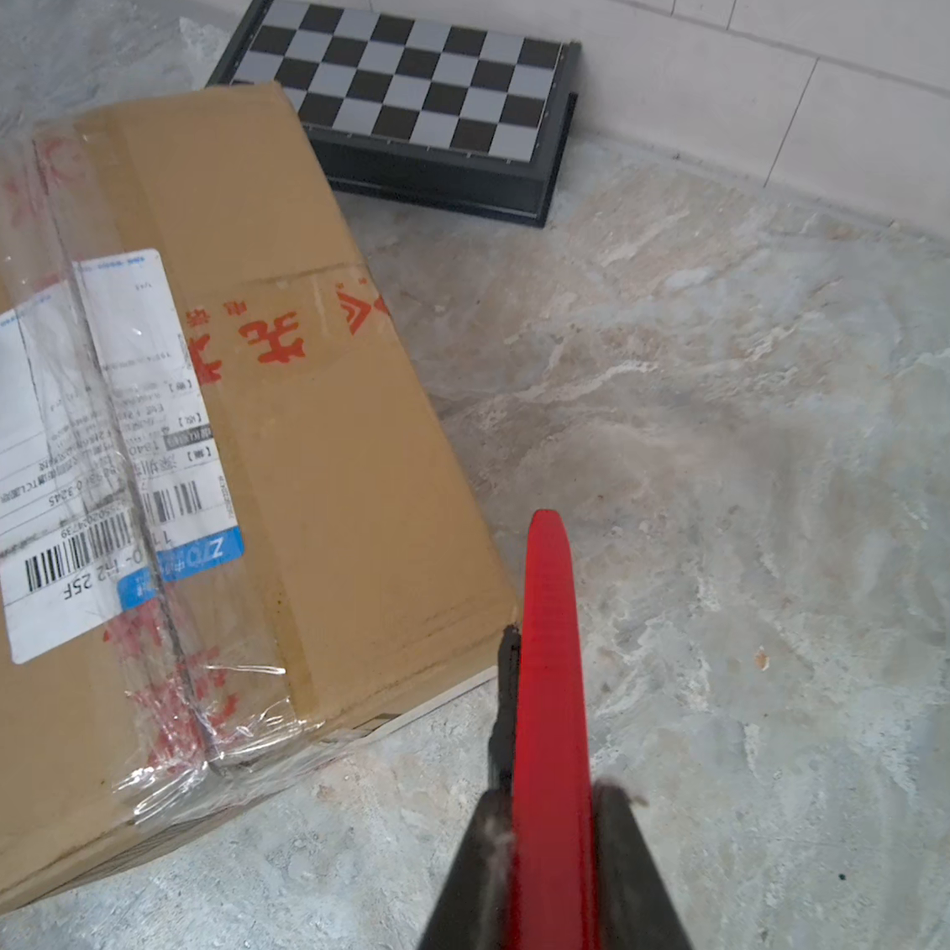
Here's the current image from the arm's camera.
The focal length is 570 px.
The width of the checkered board case is 0.127 m.
The length of the checkered board case is about 0.252 m.
The checkered board case lies at roughly 0.392 m from the camera.
